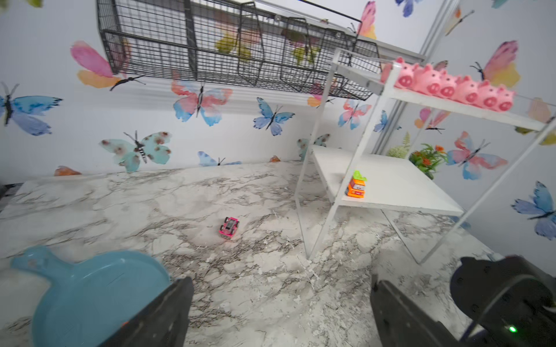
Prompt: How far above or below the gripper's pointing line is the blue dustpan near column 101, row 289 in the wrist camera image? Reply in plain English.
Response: Looks like 192 mm down.

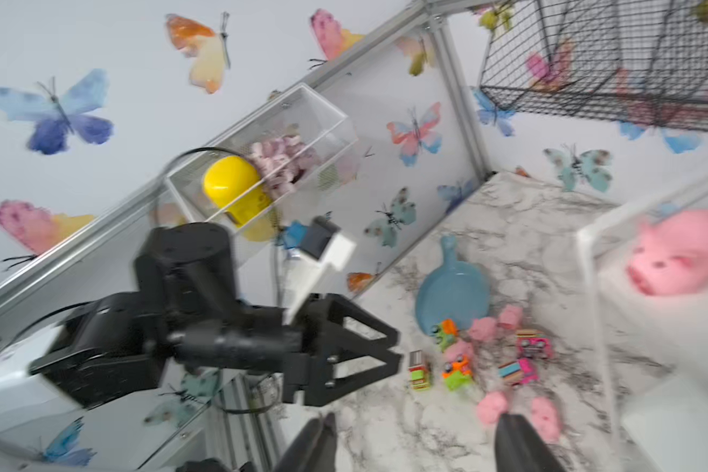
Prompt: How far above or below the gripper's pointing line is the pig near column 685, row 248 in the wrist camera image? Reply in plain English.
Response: Looks like 10 mm up.

